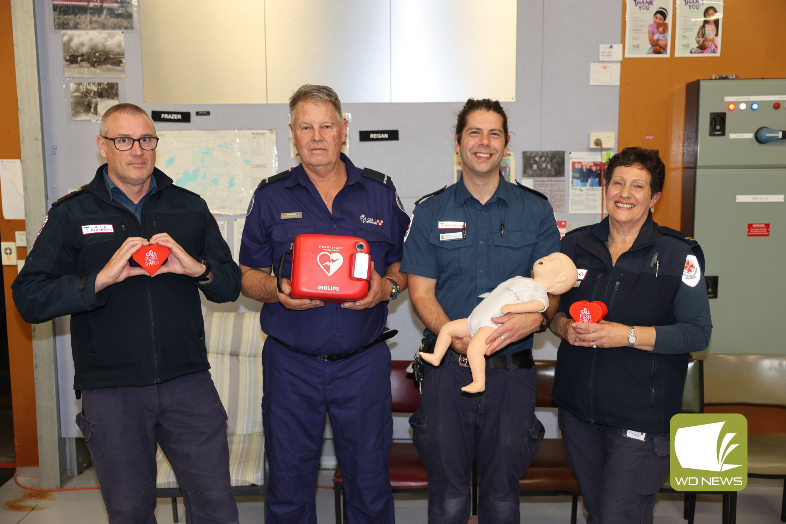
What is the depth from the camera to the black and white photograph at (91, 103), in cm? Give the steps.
Edge pixels: (70, 101), (118, 101)
True size across the line of sight ~ 32.9 cm
Size in the image = 118 - 70 = 48 px
Focal length ~ 510 px
Depth = focal length * true size / size in the image = 510 * 32.9 / 48 = 349.6 cm
